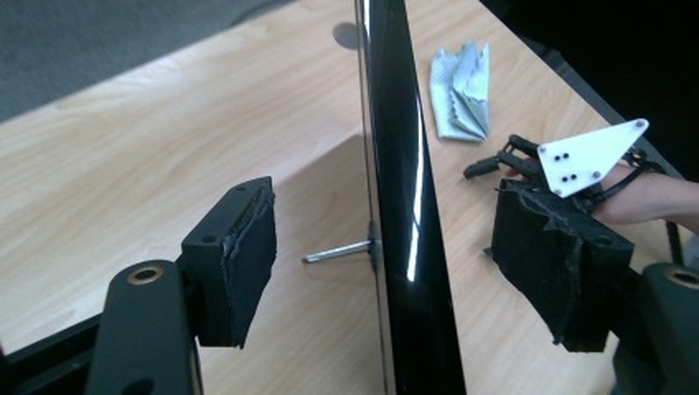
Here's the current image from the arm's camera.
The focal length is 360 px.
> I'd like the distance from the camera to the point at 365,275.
364mm
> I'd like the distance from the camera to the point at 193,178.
361mm
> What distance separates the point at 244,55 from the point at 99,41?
994mm
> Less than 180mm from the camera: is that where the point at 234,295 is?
Yes
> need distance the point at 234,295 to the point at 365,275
297mm
